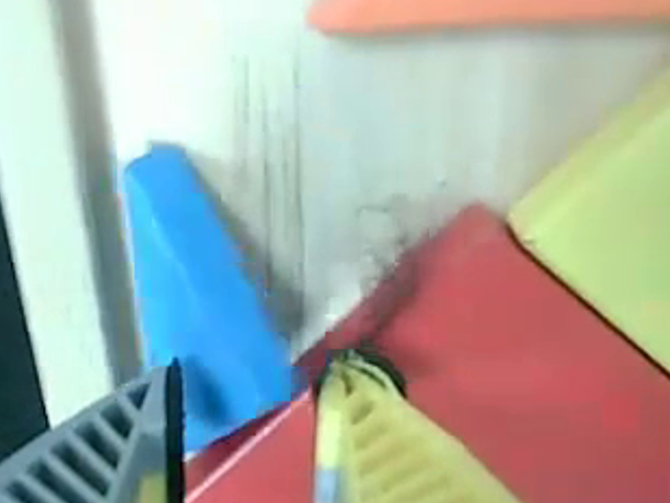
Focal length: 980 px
1. What distance is the red triangle near (517, 395) from the camera at?
A) 0.231 m
B) 0.136 m
B) 0.136 m
2. Can you tell how far pixel (42, 326) is from the camera?
A) 0.036 m
B) 0.126 m
C) 0.019 m
D) 0.068 m
B) 0.126 m
3. Which is closer to where the photo was taken from, pixel (202, 291) or pixel (556, 499)?
A) pixel (556, 499)
B) pixel (202, 291)
B) pixel (202, 291)
4. closest to cam between pixel (378, 31) and pixel (358, 347)?
A) pixel (378, 31)
B) pixel (358, 347)
A) pixel (378, 31)
